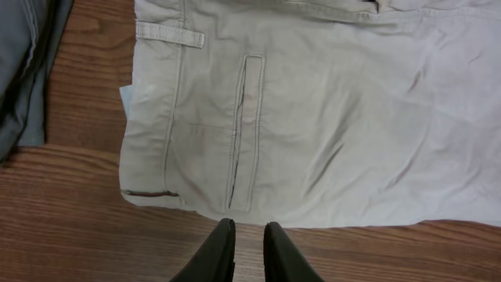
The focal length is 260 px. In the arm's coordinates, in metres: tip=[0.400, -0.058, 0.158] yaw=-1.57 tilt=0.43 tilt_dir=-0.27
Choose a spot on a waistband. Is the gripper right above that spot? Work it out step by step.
Waistband: pixel (19, 71)
Going straight down, the gripper lands at: (231, 170)
Offset right in the image ≈ -0.168 m
Offset up in the image ≈ 0.082 m
Image right, in the arm's axes = (cos(yaw), sin(yaw)) = (cos(-1.57), sin(-1.57)) = (0.001, -1.000)
Image up, in the arm's axes = (-sin(yaw), cos(yaw)) = (1.000, 0.001)
Move = offset right * image right + offset up * image up = -0.168 * (0.001, -1.000) + 0.082 * (1.000, 0.001) = (0.082, 0.168) m
New position = tip + move = (0.400, -0.058) + (0.082, 0.168) = (0.482, 0.110) m
Distance to move = sqrt(0.082^2 + 0.168^2) = 0.187 m
Lined up (within 0.02 m)? 0.187 >= 0.02, so no
